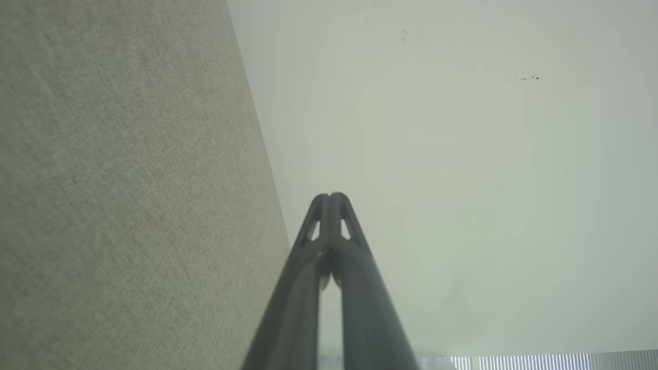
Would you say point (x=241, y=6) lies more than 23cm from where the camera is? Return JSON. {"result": true}
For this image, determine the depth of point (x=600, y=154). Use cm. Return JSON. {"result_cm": 62.6}
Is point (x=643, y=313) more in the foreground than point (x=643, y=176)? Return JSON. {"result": false}
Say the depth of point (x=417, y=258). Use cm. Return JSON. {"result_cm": 86.9}
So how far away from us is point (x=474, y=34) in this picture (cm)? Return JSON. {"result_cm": 52.5}
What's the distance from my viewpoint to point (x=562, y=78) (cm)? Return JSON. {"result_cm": 55.3}
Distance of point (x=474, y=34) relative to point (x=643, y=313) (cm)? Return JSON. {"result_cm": 101.9}
